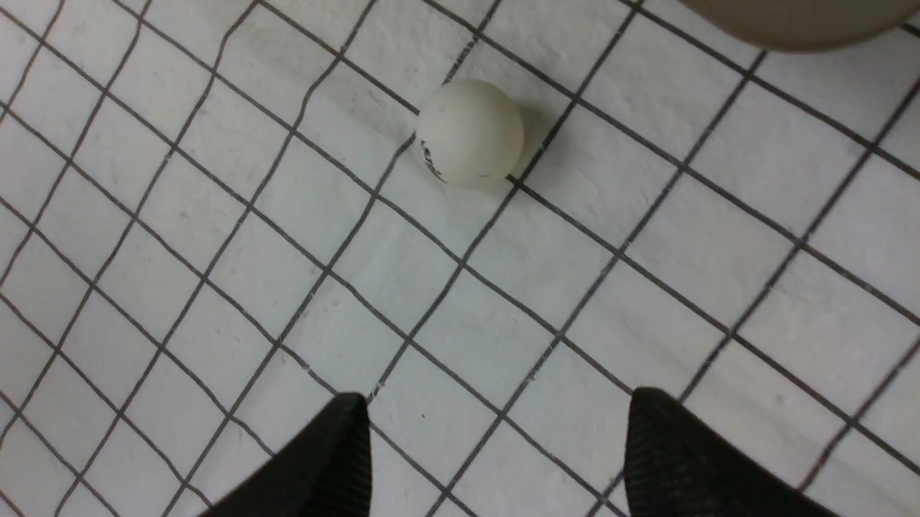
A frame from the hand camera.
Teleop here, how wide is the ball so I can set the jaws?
about 38 mm
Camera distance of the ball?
about 226 mm
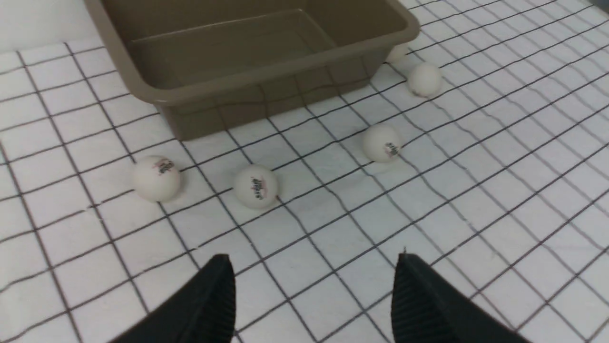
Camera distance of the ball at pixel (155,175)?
about 361 mm
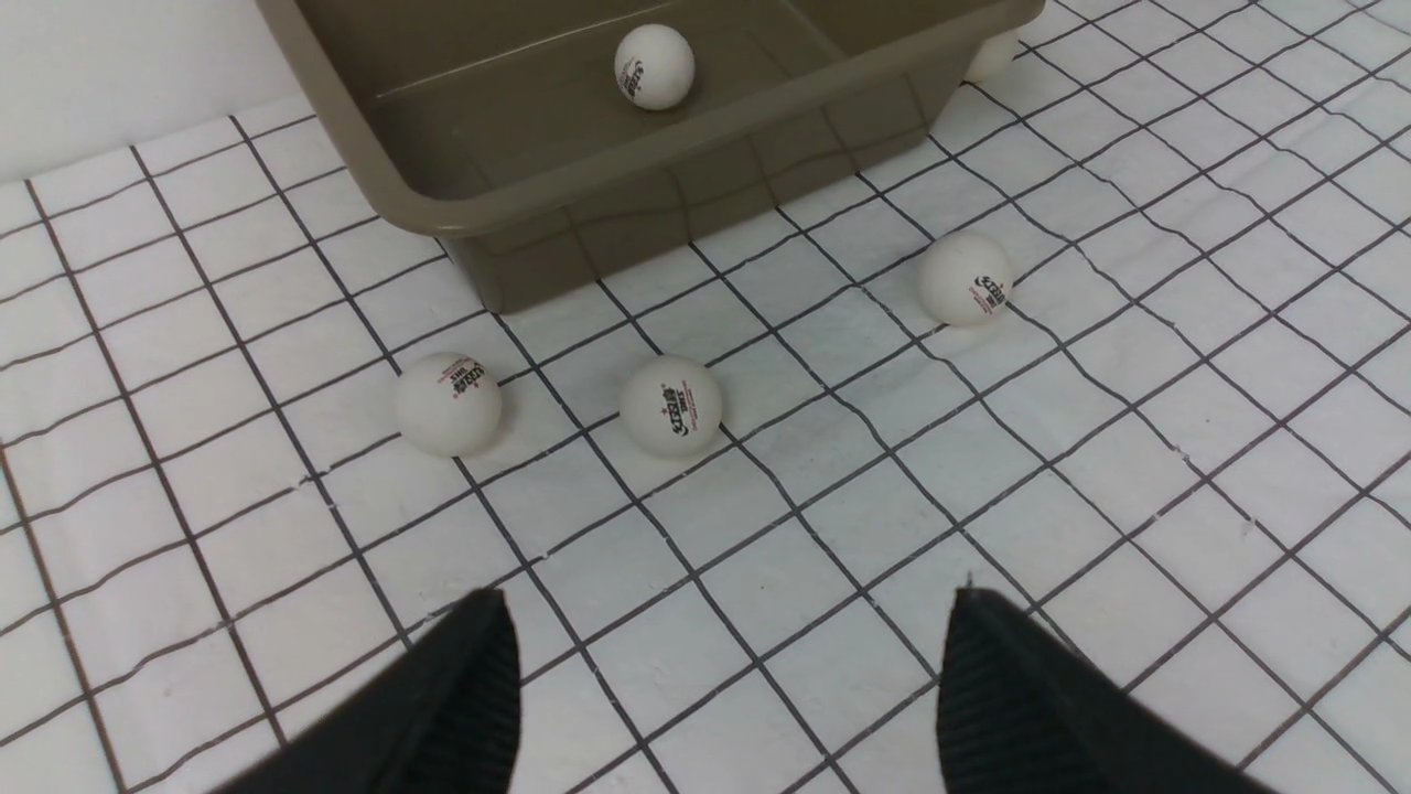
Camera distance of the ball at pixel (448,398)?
about 368 mm
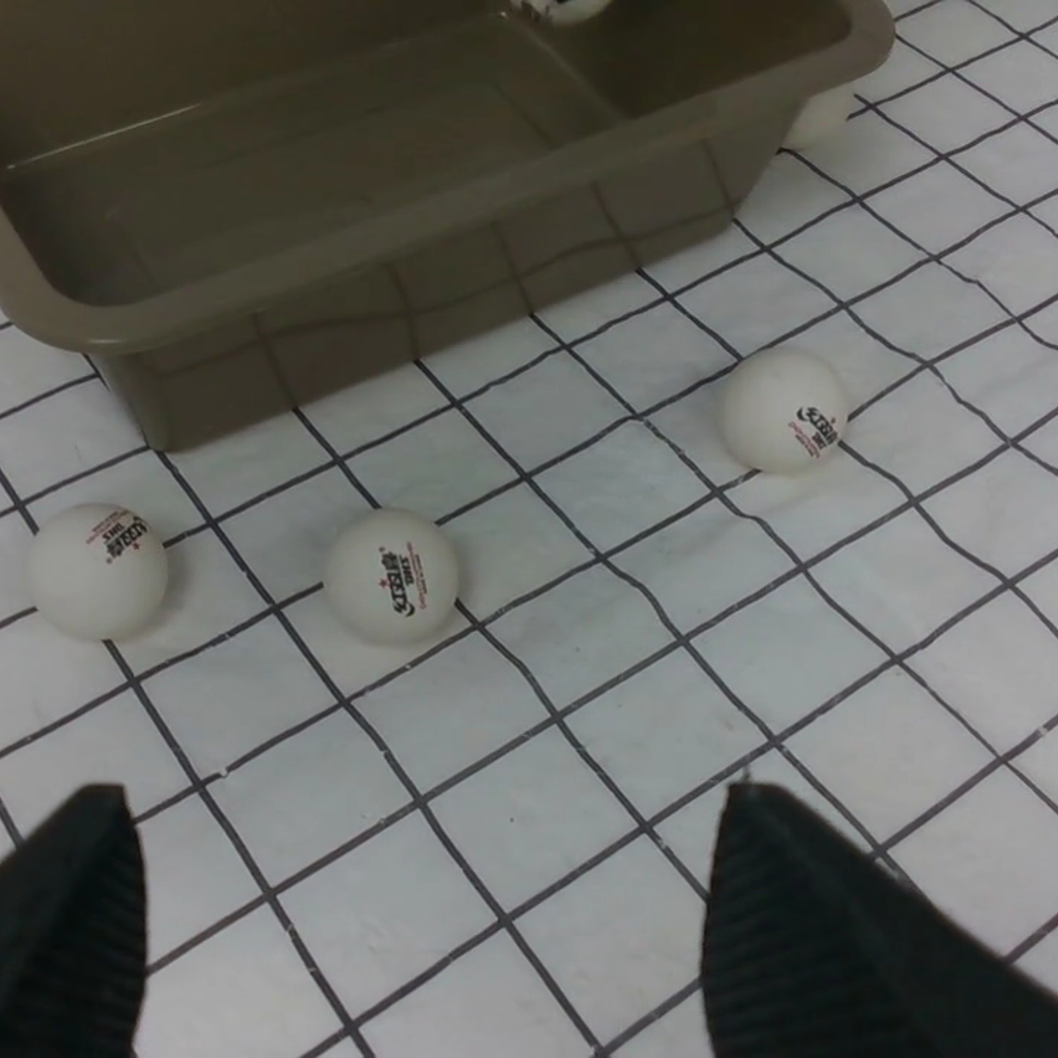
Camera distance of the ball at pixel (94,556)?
about 373 mm
